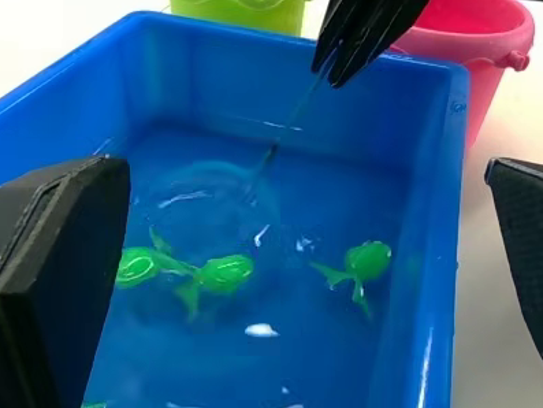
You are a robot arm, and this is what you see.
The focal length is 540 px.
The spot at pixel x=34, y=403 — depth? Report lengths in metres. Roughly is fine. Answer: 0.06
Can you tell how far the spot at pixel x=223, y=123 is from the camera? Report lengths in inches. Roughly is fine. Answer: 13
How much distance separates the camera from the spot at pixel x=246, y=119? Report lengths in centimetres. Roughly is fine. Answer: 31
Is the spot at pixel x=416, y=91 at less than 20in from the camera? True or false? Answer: true
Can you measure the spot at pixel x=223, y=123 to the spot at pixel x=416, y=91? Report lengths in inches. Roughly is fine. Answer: 5
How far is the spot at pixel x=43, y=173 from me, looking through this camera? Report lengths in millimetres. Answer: 77
